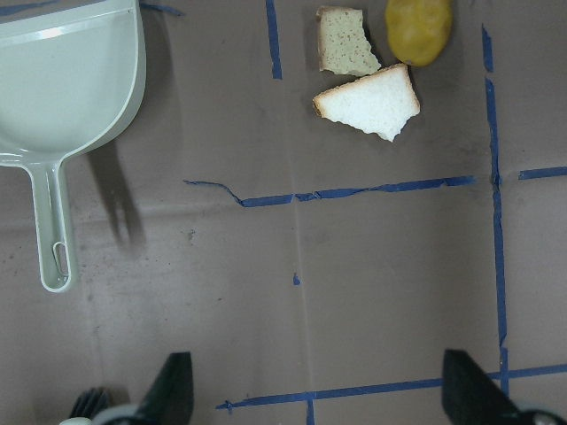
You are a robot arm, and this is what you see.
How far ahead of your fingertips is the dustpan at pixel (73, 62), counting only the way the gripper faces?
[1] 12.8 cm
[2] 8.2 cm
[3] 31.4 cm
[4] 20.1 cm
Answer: 3
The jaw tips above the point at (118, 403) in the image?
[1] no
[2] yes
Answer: 2
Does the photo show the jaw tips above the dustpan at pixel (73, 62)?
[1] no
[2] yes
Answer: 1
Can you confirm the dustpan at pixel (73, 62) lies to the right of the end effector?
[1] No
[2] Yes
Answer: 1
